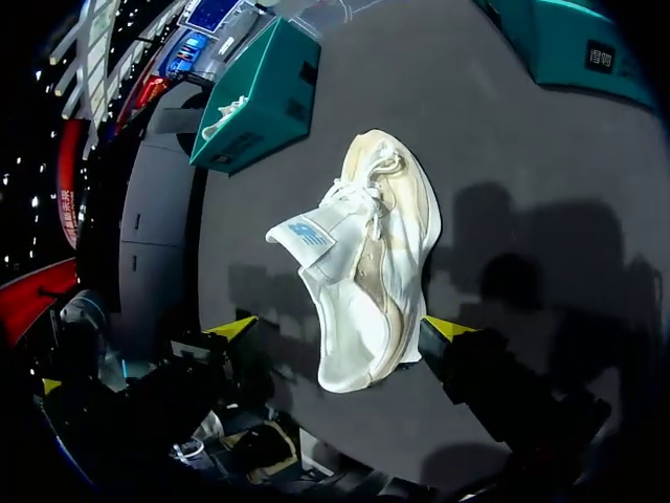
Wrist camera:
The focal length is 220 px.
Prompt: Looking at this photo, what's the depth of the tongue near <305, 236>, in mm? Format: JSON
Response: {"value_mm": 147}

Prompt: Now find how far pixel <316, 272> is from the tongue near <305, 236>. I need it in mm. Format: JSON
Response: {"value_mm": 25}

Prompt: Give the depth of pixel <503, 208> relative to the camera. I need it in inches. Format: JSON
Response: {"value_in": 7}

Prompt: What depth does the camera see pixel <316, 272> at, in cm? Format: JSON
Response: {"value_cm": 14}

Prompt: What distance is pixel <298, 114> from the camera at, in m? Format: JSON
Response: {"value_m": 0.36}

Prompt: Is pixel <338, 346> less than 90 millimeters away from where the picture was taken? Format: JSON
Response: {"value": false}

